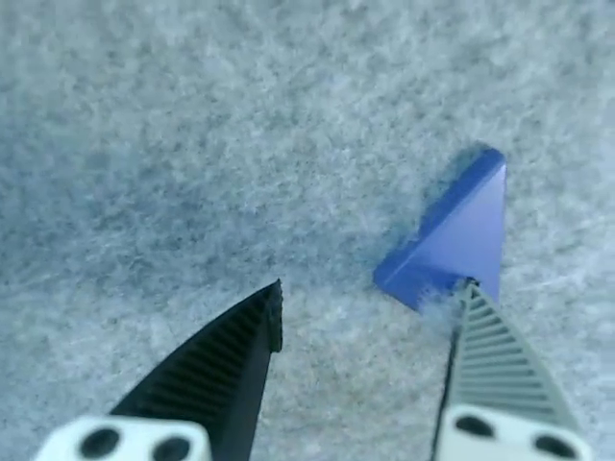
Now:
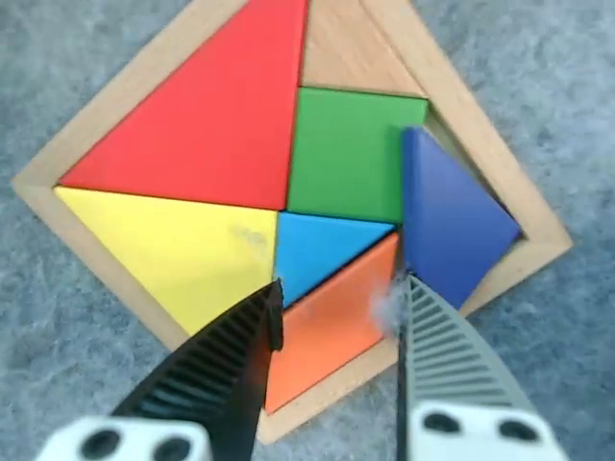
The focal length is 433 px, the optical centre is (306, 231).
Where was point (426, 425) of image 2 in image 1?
on the gripper
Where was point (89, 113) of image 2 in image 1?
out of view
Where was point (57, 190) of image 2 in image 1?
out of view
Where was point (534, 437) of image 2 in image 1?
on the gripper
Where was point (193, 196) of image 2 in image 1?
out of view
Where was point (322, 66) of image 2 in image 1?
out of view
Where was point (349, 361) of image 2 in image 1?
out of view
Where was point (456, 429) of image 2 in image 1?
on the gripper
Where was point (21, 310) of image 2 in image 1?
out of view
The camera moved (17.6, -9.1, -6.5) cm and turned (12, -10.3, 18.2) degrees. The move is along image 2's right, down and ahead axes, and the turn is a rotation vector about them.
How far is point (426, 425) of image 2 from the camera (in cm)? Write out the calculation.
Match in image 1: it moves with the camera, so can't triangulate
Depth ≈ 7.5 cm
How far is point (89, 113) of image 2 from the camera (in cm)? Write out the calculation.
Match in image 1: out of view, so can't triangulate
Depth ≈ 12.6 cm
